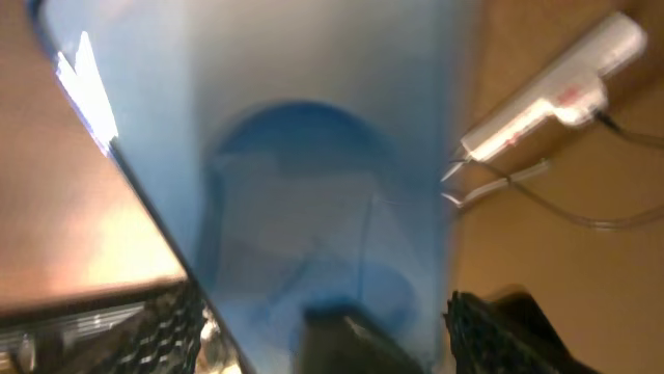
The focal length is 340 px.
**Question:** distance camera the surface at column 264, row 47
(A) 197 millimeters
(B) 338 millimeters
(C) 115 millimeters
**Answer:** (A)

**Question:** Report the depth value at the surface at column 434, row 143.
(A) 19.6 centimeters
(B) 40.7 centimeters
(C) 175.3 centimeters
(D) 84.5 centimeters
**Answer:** (B)

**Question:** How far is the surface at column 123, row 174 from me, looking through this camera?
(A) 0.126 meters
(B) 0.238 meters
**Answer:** (B)

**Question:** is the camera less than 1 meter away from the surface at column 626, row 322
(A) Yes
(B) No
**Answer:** (A)

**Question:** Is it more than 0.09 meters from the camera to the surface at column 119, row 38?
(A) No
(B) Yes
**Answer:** (B)

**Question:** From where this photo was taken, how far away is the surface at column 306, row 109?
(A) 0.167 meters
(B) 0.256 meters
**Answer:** (B)

